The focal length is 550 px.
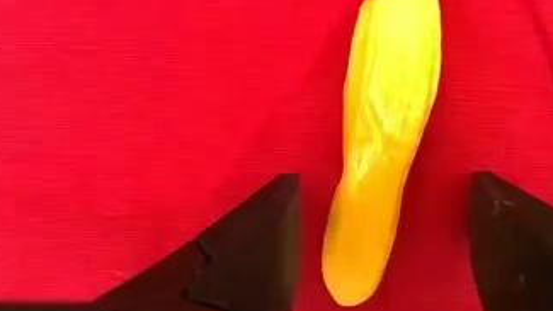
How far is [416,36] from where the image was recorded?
0.099m

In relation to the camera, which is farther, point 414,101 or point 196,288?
point 414,101

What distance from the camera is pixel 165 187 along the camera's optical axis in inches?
4.27

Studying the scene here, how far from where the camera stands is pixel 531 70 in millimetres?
103

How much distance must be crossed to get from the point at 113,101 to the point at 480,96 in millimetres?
72

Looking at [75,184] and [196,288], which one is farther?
[75,184]

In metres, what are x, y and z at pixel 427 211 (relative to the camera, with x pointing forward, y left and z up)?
(0.104, -0.029, -0.011)

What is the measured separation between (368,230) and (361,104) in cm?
2.3

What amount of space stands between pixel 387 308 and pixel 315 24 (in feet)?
0.185

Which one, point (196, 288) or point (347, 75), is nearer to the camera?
point (196, 288)

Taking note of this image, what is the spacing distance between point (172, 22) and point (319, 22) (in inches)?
1.16

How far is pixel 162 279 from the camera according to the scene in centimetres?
6.7

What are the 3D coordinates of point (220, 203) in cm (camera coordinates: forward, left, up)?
(10.8, 1.0, -0.9)

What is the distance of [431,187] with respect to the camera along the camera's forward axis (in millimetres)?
104

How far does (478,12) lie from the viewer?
4.15 inches

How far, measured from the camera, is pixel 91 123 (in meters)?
0.110

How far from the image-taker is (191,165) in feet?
0.356

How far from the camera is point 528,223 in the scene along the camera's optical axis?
79 mm

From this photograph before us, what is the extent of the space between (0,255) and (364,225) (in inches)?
2.69

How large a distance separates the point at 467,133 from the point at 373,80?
2.2 centimetres

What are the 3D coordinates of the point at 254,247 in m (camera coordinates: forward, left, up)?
(0.075, 0.003, -0.012)
